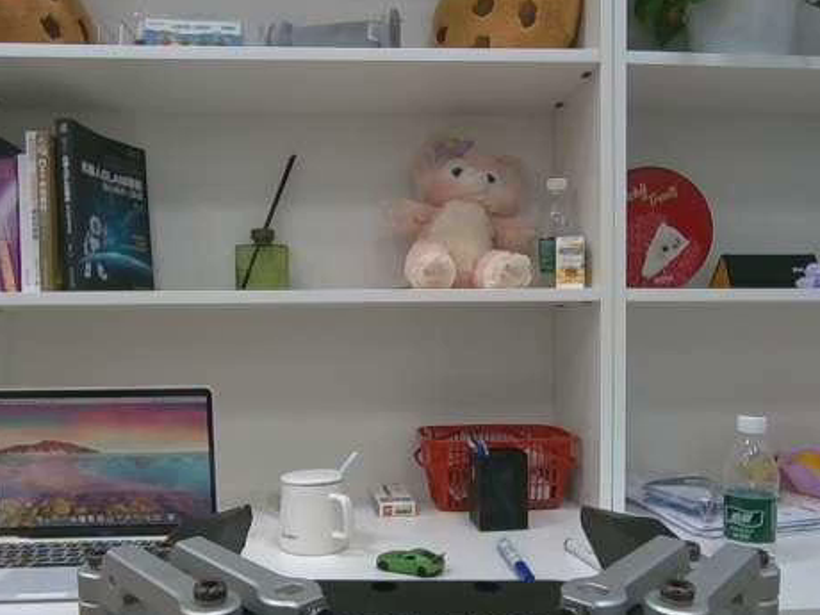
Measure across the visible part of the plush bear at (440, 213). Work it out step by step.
Physical size ≈ 22.2 cm
Edge pixels: (391, 213), (519, 213)
Apparent size = 519 - 391 = 128 px
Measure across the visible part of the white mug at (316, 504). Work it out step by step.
Physical size ≈ 10.7 cm
Edge pixels: (316, 469), (316, 555)
Apparent size = 555 - 469 = 86 px
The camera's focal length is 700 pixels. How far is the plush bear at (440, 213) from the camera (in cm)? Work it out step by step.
Depth = focal length * physical size / apparent size = 700 * 22.2 / 128 = 121.4 cm
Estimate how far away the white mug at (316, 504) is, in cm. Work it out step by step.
Depth = focal length * physical size / apparent size = 700 * 10.7 / 86 = 87.1 cm
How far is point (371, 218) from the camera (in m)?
1.227
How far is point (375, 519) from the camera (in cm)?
105.0
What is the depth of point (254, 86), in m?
1.078
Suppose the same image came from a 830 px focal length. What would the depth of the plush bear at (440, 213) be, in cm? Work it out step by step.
Depth = focal length * physical size / apparent size = 830 * 22.2 / 128 = 144.0 cm
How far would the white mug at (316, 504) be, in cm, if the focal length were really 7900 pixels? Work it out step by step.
Depth = focal length * physical size / apparent size = 7900 * 10.7 / 86 = 982.9 cm
